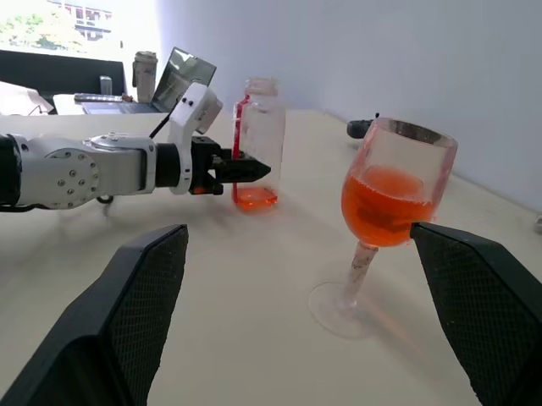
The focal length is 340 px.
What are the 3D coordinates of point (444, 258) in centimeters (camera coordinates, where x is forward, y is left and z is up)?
(8.6, -4.6, -1.5)

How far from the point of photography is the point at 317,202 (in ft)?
1.580

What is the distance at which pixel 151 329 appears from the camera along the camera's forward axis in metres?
0.074

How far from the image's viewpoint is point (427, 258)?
9.5 centimetres

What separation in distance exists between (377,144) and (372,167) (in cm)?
1.5

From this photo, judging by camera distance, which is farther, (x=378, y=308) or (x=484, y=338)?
(x=378, y=308)

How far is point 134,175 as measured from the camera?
0.342 metres

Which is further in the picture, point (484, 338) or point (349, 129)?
point (349, 129)

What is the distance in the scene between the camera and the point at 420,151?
0.204 meters

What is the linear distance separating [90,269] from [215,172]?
0.168 meters

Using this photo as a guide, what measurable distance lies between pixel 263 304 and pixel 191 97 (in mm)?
220

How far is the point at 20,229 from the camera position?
1.091 ft

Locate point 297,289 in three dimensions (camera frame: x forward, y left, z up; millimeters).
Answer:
(323, -30, -85)

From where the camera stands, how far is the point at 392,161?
0.213m

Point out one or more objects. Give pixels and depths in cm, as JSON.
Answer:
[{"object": "drink", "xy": [254, 197], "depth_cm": 42.8}]

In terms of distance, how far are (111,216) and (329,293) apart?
252 millimetres

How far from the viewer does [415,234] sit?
10.2 cm

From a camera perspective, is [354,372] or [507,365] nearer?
[507,365]
